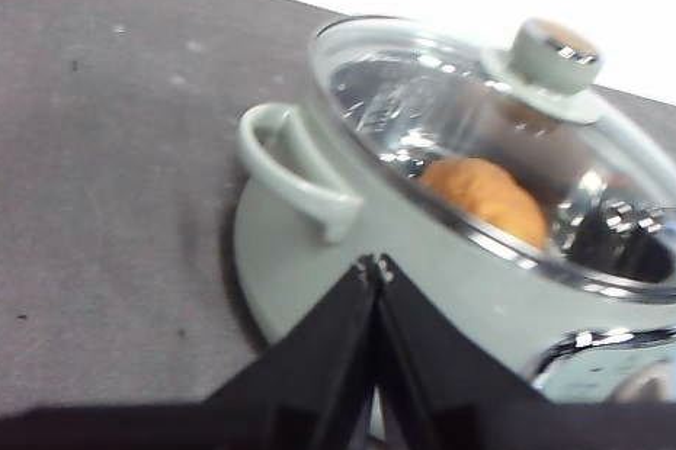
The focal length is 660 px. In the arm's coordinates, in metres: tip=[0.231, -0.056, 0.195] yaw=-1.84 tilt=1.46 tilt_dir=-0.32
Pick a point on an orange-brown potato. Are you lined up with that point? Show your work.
Orange-brown potato: at (474, 185)
Going straight down, the gripper lands: below the picture
Error right in the picture: about 0.091 m
Error up in the picture: about 0.205 m
Picture right, in the arm's axes = (cos(yaw), sin(yaw)) = (cos(-1.84), sin(-1.84)) = (-0.266, -0.964)
Picture up, in the arm's axes = (-sin(yaw), cos(yaw)) = (0.964, -0.266)
Move = error right * picture right + error up * picture up = 0.091 * (-0.266, -0.964) + 0.205 * (0.964, -0.266) = (0.173, -0.142) m
Goal = tip + move = (0.231, -0.056) + (0.173, -0.142) = (0.404, -0.198) m
Length of the move = sqrt(0.173^2 + (-0.142)^2) = 0.224 m
Lined up (within 0.02 m)? 0.224 >= 0.02, so no
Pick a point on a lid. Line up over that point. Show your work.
Lid: at (601, 177)
Going straight down, the gripper lands: below the picture
Error right in the picture: about 0.182 m
Error up in the picture: about 0.255 m
Picture right, in the arm's axes = (cos(yaw), sin(yaw)) = (cos(-1.84), sin(-1.84)) = (-0.266, -0.964)
Picture up, in the arm's axes = (-sin(yaw), cos(yaw)) = (0.964, -0.266)
Move = error right * picture right + error up * picture up = 0.182 * (-0.266, -0.964) + 0.255 * (0.964, -0.266) = (0.197, -0.243) m
Goal = tip + move = (0.231, -0.056) + (0.197, -0.243) = (0.428, -0.299) m
Length of the move = sqrt(0.197^2 + (-0.243)^2) = 0.313 m
Already lined up (within 0.02 m)? 0.313 >= 0.02, so no
